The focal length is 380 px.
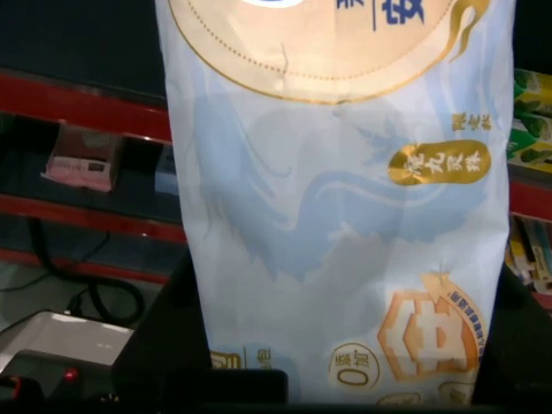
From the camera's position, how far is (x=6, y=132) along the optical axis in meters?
0.761

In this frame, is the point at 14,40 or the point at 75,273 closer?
the point at 14,40

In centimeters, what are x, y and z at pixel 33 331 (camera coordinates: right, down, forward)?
(-59.6, 30.9, 97.7)

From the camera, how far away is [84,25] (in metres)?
0.384

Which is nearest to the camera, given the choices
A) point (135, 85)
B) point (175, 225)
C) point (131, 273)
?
point (135, 85)

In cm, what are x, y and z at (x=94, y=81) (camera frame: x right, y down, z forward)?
(-16.9, -11.8, 36.6)

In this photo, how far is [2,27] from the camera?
14.77 inches

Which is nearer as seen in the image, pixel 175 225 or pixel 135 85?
pixel 135 85

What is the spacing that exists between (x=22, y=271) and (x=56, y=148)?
0.660 meters

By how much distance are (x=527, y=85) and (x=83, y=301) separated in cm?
123.7

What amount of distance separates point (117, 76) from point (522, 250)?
31.75 inches

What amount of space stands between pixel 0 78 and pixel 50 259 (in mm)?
861

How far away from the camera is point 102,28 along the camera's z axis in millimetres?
386

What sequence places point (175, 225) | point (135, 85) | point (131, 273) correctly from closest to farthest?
point (135, 85) → point (175, 225) → point (131, 273)

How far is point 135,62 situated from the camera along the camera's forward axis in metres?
0.377

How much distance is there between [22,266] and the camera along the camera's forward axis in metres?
1.203

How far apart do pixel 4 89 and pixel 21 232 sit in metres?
0.932

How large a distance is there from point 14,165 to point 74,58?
19.22 inches

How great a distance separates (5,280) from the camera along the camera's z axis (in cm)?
119.1

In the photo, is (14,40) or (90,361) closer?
(14,40)

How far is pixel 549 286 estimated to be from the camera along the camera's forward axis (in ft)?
2.494

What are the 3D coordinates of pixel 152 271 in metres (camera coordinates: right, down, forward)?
(-0.356, 0.189, 1.124)

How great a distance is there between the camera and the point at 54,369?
0.929 metres
